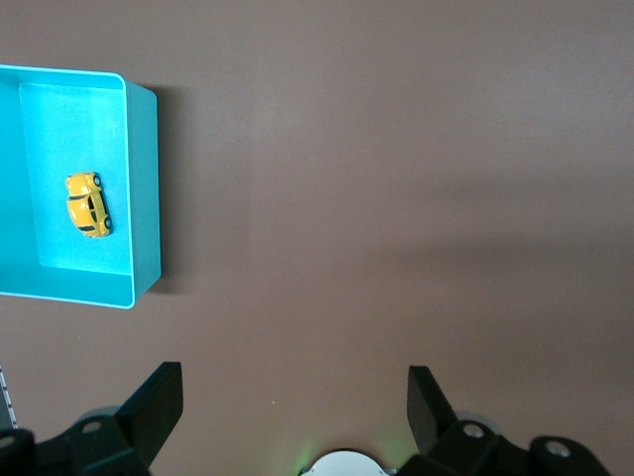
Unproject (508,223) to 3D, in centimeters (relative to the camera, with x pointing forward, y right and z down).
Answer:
(58.0, 28.6, -2.8)

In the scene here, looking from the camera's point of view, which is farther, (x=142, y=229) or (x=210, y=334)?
(x=210, y=334)

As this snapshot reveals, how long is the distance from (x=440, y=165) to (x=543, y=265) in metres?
0.227

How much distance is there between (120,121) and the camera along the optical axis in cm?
59.0

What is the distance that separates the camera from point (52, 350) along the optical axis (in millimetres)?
706

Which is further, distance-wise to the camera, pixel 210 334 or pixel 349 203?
pixel 210 334

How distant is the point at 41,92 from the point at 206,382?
0.547 metres

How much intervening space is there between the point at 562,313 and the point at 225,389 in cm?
58.7

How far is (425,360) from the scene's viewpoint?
64.8cm

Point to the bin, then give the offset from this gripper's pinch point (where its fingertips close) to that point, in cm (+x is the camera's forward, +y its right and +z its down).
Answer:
(145, 189), offset (39.6, -24.6, -13.9)

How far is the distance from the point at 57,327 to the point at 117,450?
29.17 inches

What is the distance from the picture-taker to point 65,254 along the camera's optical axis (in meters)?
0.654

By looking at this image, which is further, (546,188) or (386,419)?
(386,419)

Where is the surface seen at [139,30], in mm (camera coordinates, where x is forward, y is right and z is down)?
(555, -264, -309)

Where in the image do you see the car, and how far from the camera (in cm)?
[88,204], 59.4 cm

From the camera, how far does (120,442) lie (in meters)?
0.101

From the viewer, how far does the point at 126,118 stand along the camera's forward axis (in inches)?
19.34

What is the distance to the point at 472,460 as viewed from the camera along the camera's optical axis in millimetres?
93

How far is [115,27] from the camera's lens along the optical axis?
21.90 inches
